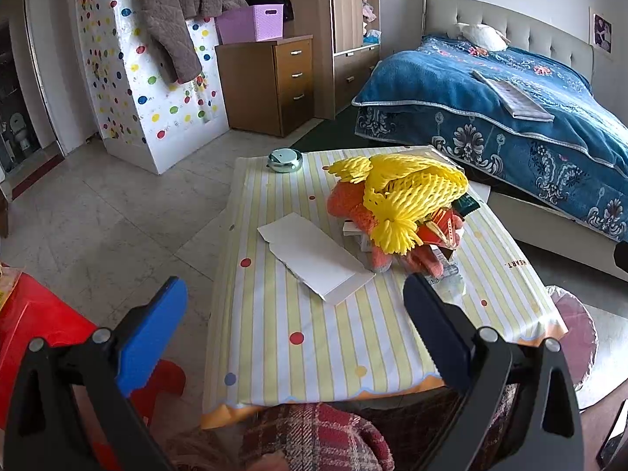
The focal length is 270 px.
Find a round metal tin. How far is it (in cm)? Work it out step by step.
Location: (285, 161)
Endpoints: (266, 160), (302, 160)
Span in the image = 302 - 266 = 36 px
Real span ≈ 6.9 cm
Distance = focal length × real span / span in the image = 270 × 6.9 / 36 = 51.8 cm
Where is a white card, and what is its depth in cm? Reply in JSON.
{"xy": [317, 256], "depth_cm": 34.8}
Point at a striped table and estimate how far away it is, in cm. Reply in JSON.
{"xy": [339, 348], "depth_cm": 24.8}
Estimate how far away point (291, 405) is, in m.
0.210
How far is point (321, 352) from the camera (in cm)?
24.6
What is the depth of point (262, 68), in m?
1.339
